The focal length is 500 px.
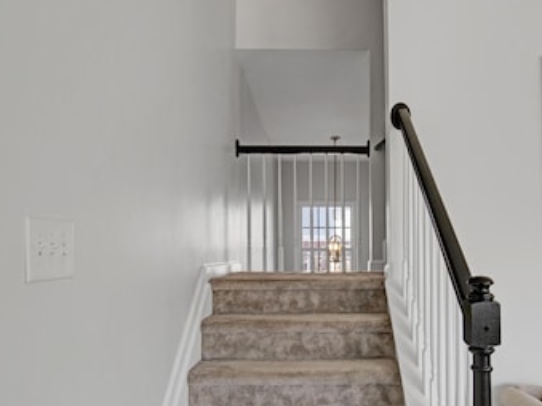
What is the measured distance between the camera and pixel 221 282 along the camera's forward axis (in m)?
2.56

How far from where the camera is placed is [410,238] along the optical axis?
2.12 m

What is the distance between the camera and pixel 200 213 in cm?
247

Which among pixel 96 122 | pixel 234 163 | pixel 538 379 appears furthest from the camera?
pixel 234 163

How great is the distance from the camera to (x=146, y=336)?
1.62 m

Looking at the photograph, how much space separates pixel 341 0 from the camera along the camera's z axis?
3684 millimetres

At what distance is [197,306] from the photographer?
2.28m

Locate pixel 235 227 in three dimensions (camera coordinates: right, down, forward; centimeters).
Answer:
(-24, 18, 352)

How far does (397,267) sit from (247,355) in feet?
2.74

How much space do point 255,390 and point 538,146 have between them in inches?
74.4

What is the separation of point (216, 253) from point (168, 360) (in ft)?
3.44

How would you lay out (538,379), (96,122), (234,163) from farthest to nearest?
(234,163)
(538,379)
(96,122)

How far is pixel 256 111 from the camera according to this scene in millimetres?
5805

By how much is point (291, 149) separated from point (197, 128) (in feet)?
4.10

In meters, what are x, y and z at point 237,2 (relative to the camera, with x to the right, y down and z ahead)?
(-0.22, -1.39, 3.69)

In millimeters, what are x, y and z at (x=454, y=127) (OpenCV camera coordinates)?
(961, -391, 2570)

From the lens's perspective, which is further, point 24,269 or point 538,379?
point 538,379

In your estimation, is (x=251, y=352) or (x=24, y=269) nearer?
(x=24, y=269)

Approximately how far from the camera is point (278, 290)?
8.30 ft

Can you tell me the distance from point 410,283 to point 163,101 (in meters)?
1.23

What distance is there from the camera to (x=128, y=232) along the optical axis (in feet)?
4.97

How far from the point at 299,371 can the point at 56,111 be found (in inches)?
52.7

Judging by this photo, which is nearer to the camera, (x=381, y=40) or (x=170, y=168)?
(x=170, y=168)
